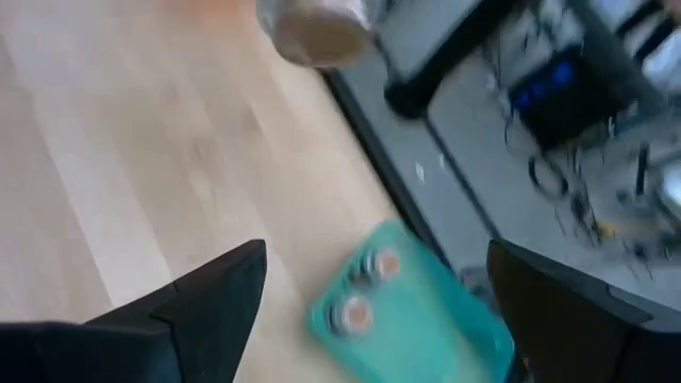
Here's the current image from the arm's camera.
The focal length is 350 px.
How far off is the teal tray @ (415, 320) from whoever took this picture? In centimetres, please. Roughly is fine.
approx. 38 cm
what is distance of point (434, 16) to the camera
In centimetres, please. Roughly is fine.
approx. 224 cm
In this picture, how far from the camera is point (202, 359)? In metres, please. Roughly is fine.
approx. 0.07 m
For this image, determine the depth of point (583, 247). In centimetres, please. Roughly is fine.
approx. 198 cm
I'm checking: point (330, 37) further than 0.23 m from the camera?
no
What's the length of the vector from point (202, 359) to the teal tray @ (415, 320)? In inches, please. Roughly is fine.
approx. 14 in
